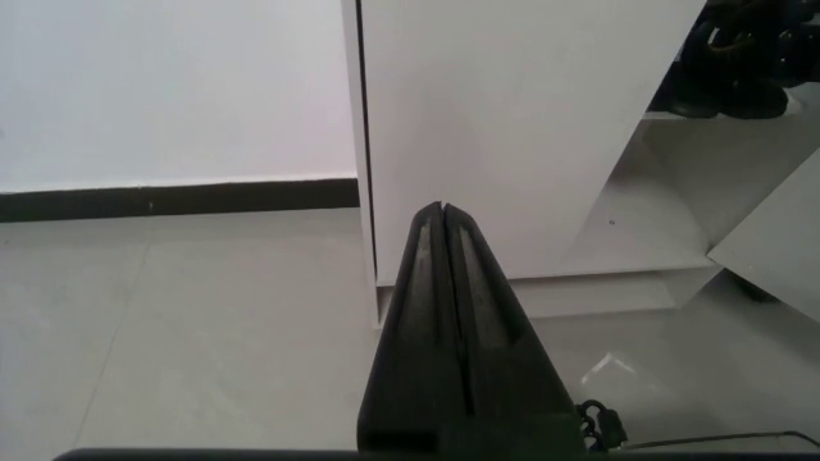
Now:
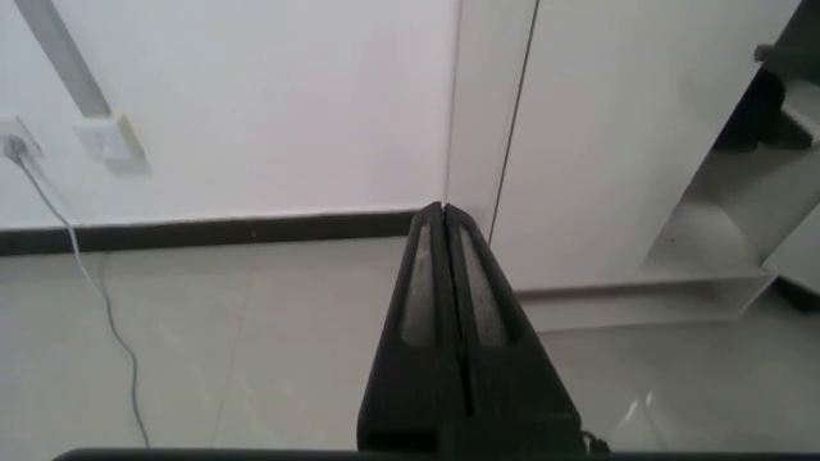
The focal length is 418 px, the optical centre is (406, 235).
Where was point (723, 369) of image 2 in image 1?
[657, 366]
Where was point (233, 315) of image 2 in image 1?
[117, 298]
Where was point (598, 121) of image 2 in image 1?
[474, 89]
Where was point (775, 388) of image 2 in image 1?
[711, 388]
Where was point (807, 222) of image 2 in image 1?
[759, 212]
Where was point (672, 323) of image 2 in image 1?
[609, 312]
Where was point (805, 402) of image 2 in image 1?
[739, 404]
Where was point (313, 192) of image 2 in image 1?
[205, 159]
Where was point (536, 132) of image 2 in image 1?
[390, 104]
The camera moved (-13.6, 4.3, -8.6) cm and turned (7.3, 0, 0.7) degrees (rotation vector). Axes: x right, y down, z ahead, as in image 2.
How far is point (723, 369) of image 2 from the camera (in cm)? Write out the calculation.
In image 1: (657, 366)
Lens distortion: small
Corrected for the turn = (657, 366) rotated by (-7.3, 0, -0.7) degrees = (672, 424)
Disparity in y = 424 − 369 = 55 px
Pixels from centre = 424 − 235 = 189 px
Depth = (focal length × move down − pixels from centre × move ahead) / disparity = (418 × 4.3 − 189 × (-8.6)) / 55 = (1797.4 − (-1625.4)) / 55 = 3422.8 / 55 = 62.2 cm
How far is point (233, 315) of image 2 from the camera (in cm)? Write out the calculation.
In image 1: (117, 298)
Lens distortion: small
Corrected for the turn = (117, 298) rotated by (-7.3, 0, -0.7) degrees = (110, 358)
Disparity in x = 110 − 233 = -123 px
Pixels from centre = 110 − 406 = -296 px
Depth = (focal length × move right − pixels from centre × move ahead) / disparity = (418 × (-13.6) − (-296) × (-8.6)) / (-123) = (-5684.8 − 2545.6) / (-123) = -8230.4 / (-123) = 66.9 cm
